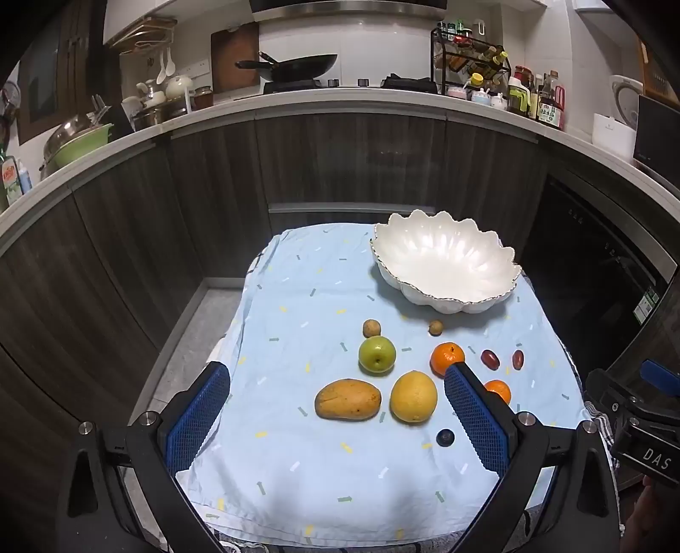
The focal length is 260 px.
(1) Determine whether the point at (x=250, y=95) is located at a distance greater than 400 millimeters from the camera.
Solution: yes
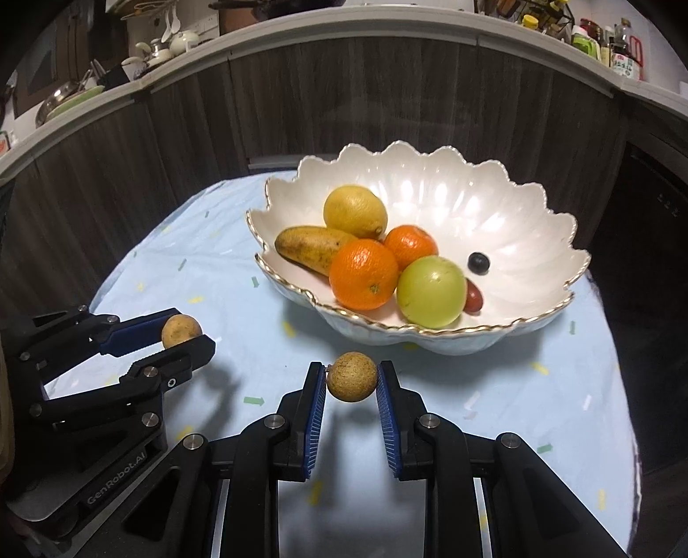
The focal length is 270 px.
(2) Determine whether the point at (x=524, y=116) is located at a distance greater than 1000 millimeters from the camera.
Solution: no
